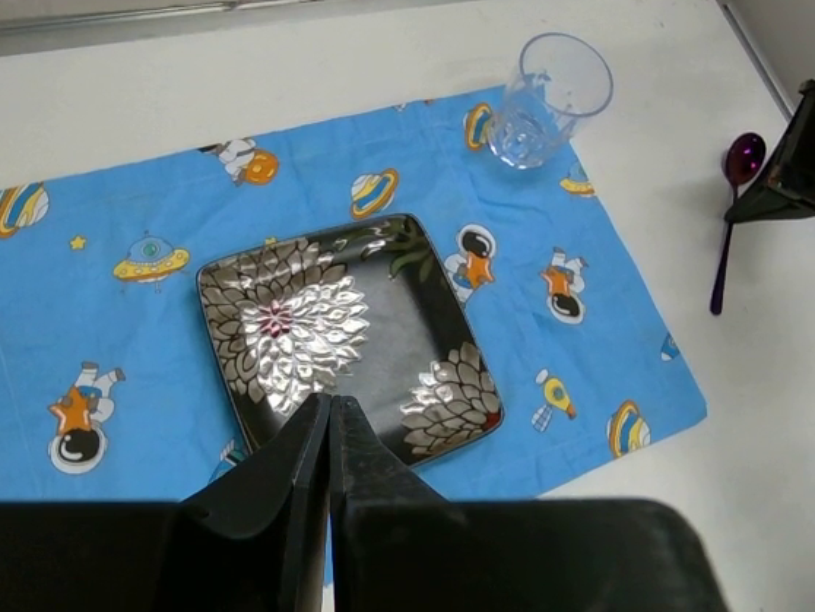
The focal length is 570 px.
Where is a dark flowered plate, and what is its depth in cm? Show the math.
Location: (349, 311)
Edges: (227, 391), (463, 313)
Size in the image = √((463 − 227)² + (391 − 313)²) = 249 px
Real size ≈ 19.3 cm
Distance = focal length × real size ÷ size in the image = 570 × 19.3 ÷ 249 = 44.2 cm
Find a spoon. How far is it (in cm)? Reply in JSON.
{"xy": [745, 158], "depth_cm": 57.5}
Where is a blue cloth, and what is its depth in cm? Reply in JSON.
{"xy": [66, 275], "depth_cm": 42.6}
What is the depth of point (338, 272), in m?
0.458
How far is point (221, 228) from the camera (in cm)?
45.9
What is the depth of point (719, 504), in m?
0.476
